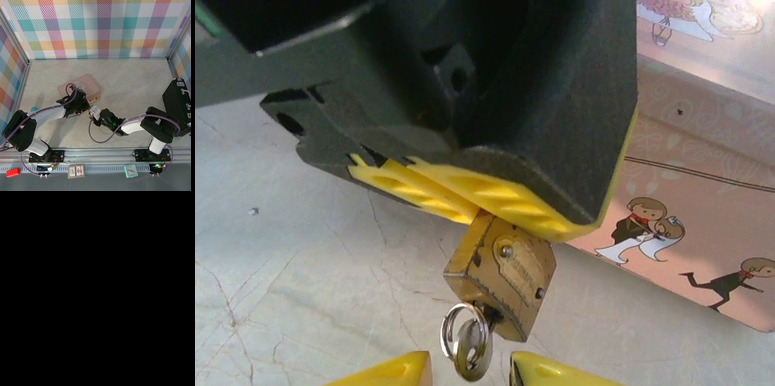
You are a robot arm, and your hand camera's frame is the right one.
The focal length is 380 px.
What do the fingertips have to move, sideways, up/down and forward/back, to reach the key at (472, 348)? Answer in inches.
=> Estimate: 0.0 inches right, 0.2 inches up and 0.1 inches forward.
